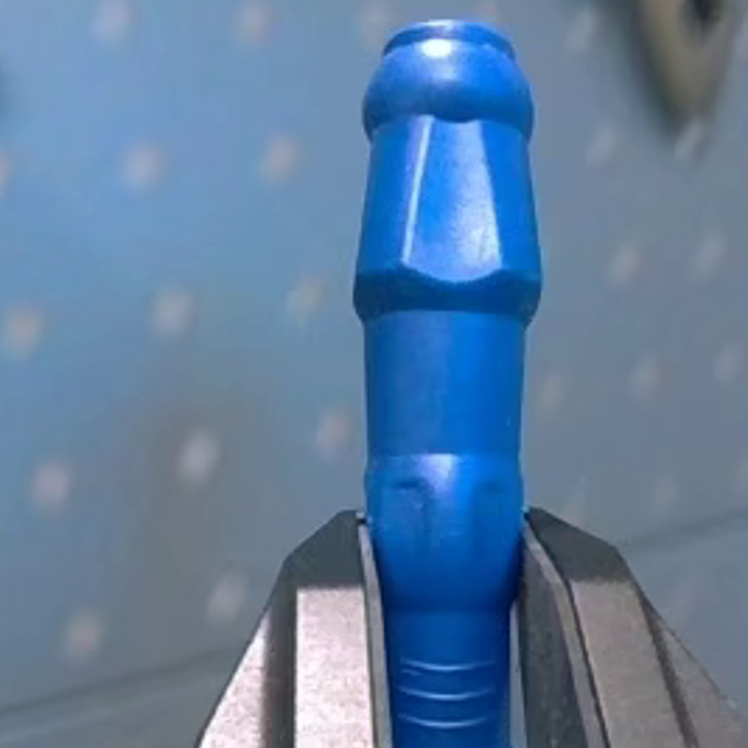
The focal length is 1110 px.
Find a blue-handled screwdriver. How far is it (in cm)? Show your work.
Pixel: (446, 432)
Opposite edges: (368, 498), (522, 498)
Size in the image = 522 - 368 = 154 px
Physical size ≈ 2.5 cm
Depth = focal length · physical size / size in the image = 1110 · 2.5 / 154 = 18.0 cm
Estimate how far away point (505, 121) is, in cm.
17.5
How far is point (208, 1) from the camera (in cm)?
20.1
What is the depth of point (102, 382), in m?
0.190
